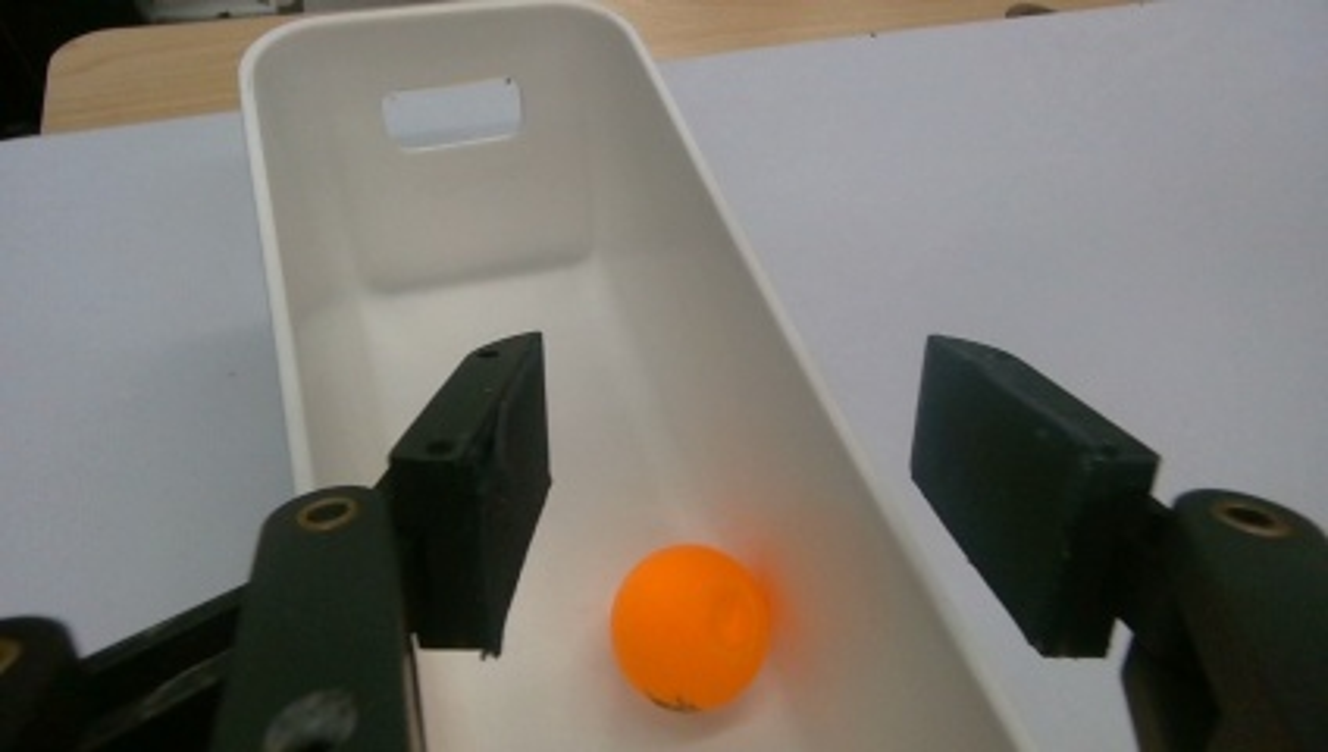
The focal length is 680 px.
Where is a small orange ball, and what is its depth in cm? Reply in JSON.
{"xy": [690, 628], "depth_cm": 17.8}
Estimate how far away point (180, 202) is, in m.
0.272
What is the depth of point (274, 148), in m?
0.174
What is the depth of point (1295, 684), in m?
0.049
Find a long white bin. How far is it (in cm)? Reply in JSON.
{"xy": [474, 205], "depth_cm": 23.4}
